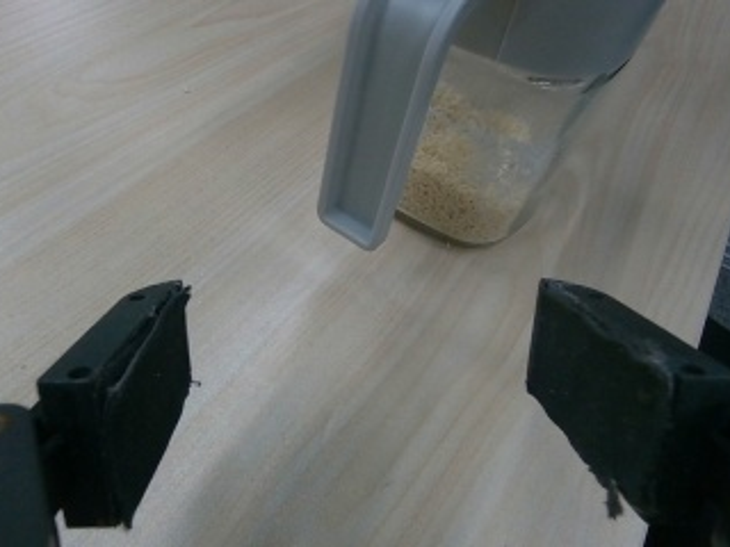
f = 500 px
### Is it the case that the surface at (687, 477) is closer to the camera than the surface at (464, 37)? Answer yes or no.
Yes

### Tell me the distance from the viewpoint to the surface at (277, 336). Report lengths in cm.
15.0

### What is the distance between the camera and the surface at (37, 297) (cm)?
14.3

### camera to the surface at (605, 475) distance pls
Report lengths in cm.
8.0

### does the surface at (475, 504) exceed 9.5 cm in distance from the camera
Answer yes or no.
Yes

### Camera-to-surface at (284, 381) range (cm)?
14.1

### How far is the surface at (687, 477) from the surface at (277, 336) (cm)?
10.7

### Say how far the surface at (605, 475) is from the surface at (475, 504). Report lengths in cm.
5.8

